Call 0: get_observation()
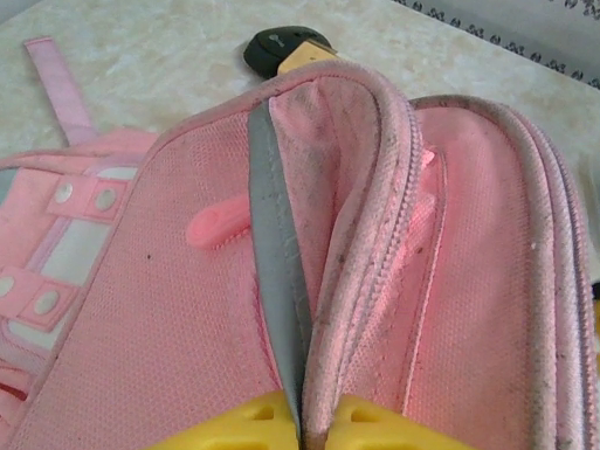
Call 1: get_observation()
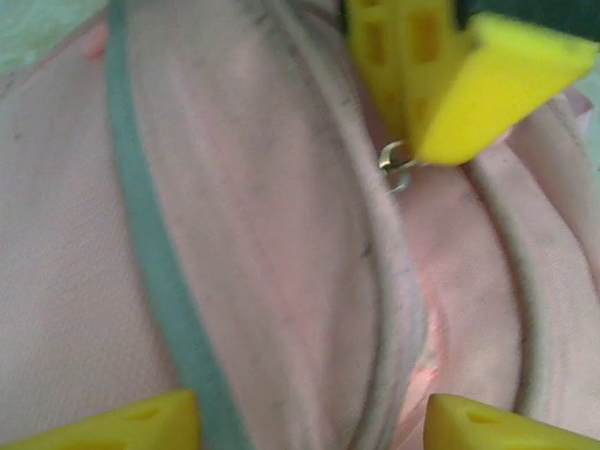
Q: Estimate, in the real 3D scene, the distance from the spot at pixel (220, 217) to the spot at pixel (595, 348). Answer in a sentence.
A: As the crow flies, the spot at pixel (220, 217) to the spot at pixel (595, 348) is 106 millimeters.
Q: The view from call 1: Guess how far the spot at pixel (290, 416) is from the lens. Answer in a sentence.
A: Seen from the camera, the spot at pixel (290, 416) lies at a depth of 100 millimeters.
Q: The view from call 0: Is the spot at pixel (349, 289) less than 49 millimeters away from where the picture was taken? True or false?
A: False
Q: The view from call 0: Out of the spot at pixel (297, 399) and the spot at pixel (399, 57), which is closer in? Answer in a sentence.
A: Between the spot at pixel (297, 399) and the spot at pixel (399, 57), the one that comes first in depth is the spot at pixel (297, 399).
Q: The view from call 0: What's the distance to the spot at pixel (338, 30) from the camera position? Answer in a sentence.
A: The estimated depth of the spot at pixel (338, 30) from the camera is 550 millimeters.
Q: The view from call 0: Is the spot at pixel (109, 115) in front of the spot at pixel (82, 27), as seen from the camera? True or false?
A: True
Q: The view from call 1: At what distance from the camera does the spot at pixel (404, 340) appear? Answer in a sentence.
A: The spot at pixel (404, 340) sits 94 millimeters from the camera.
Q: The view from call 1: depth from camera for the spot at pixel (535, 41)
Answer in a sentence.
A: The range from the camera to the spot at pixel (535, 41) is 85 millimeters.
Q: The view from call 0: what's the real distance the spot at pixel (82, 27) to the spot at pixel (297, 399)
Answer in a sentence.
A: In the real scene, the spot at pixel (82, 27) and the spot at pixel (297, 399) are separated by 530 millimeters, point to point.
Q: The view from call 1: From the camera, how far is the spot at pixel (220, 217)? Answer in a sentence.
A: The depth of the spot at pixel (220, 217) is 120 millimeters.
